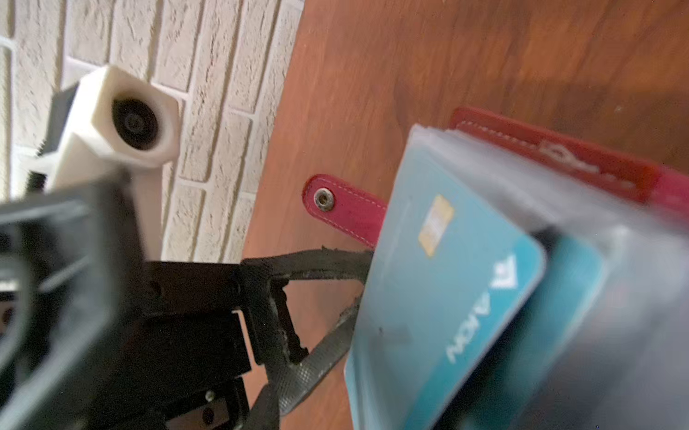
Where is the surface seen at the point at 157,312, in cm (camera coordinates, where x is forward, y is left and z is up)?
(10.5, 6.7, -3.2)

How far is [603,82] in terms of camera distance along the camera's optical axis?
7.6cm

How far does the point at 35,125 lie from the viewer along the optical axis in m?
0.359

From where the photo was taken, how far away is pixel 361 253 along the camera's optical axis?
0.400 ft

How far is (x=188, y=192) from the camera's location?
1.499 ft

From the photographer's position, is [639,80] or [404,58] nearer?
[639,80]

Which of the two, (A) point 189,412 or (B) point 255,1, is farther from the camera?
(B) point 255,1

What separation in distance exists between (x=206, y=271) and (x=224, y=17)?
0.393 metres

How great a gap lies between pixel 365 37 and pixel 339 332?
0.164m

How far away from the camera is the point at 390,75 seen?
16.1cm

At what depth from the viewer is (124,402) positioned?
3.50 inches

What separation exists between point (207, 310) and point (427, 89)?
0.408ft

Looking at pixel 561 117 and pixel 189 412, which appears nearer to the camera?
pixel 561 117

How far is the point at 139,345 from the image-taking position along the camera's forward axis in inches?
3.88

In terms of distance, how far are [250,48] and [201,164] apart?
6.61 inches

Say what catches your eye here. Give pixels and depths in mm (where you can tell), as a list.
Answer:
- sleeved teal card (449, 297)
- card holder (569, 153)
- tabletop (520, 24): 99 mm

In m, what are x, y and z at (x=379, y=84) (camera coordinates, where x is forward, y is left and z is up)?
(0.168, -0.018, 0.065)

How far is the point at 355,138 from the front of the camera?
183 mm
